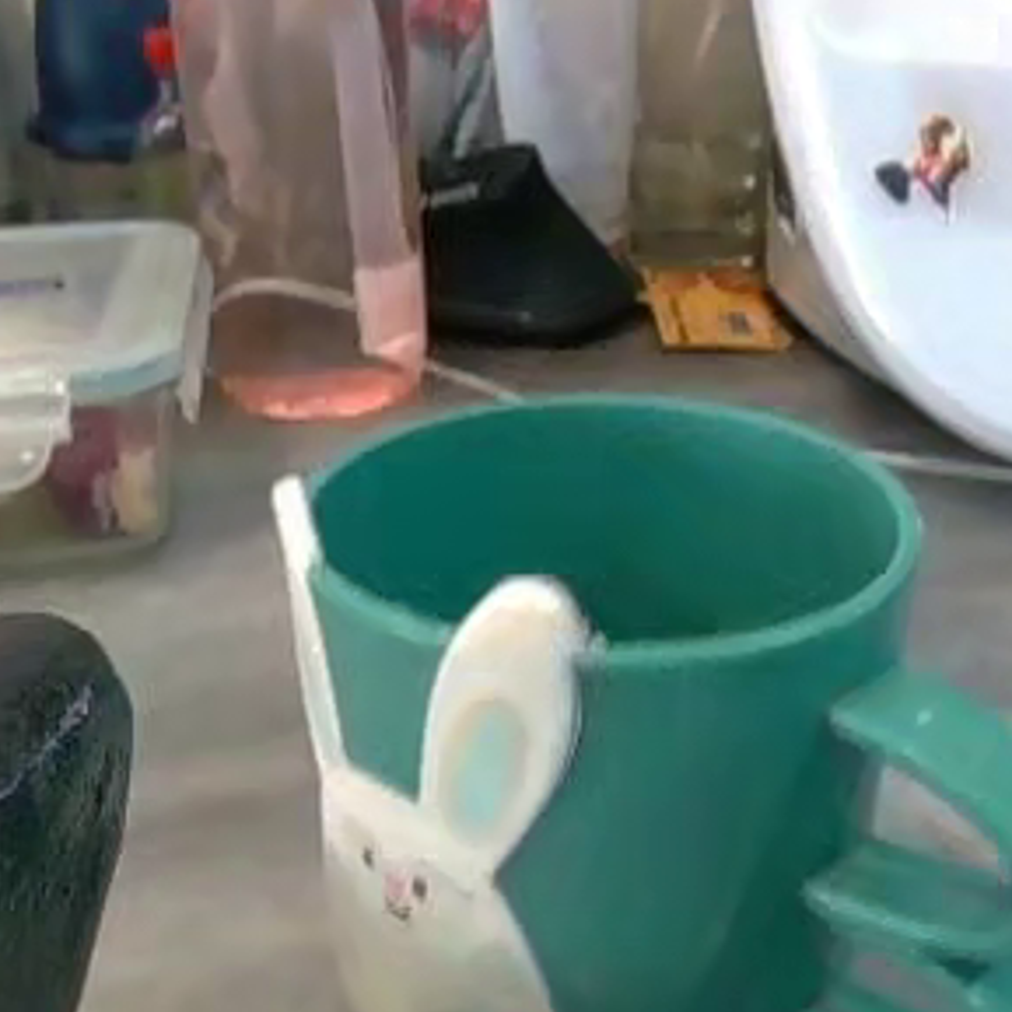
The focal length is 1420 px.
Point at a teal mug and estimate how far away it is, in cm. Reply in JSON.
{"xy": [639, 961], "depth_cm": 16.9}
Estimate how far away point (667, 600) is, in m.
0.219
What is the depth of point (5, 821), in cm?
7.6
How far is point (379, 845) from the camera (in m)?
0.176
